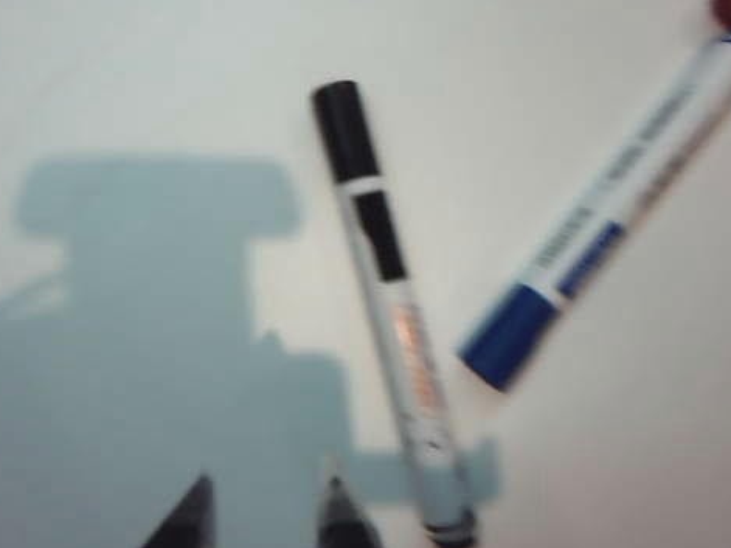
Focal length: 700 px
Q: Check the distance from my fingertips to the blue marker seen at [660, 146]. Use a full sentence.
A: The gap between the jaw tips and the blue marker seen at [660, 146] is about 0.182 m.
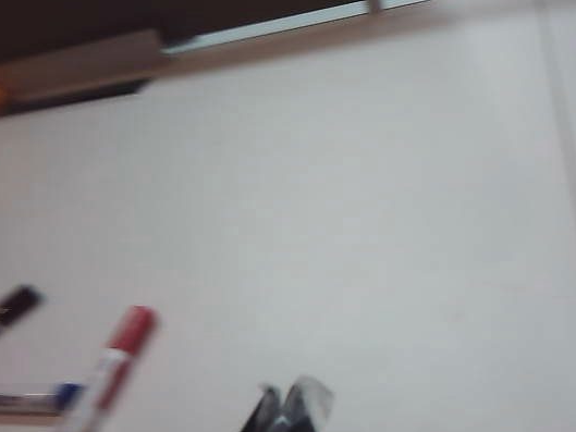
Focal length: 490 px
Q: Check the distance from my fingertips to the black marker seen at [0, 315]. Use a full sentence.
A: The gap between the jaw tips and the black marker seen at [0, 315] is about 0.354 m.
